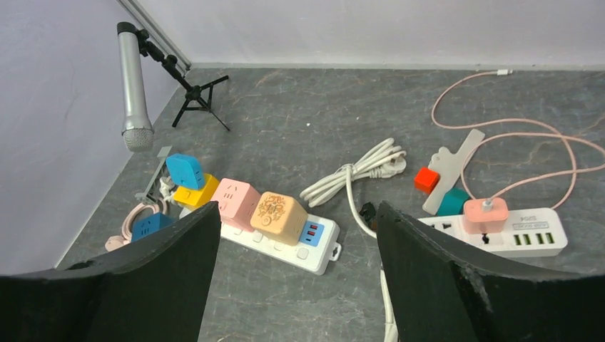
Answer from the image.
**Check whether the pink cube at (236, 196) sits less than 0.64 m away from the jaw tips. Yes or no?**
yes

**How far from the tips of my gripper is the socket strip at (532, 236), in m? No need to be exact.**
~0.34 m

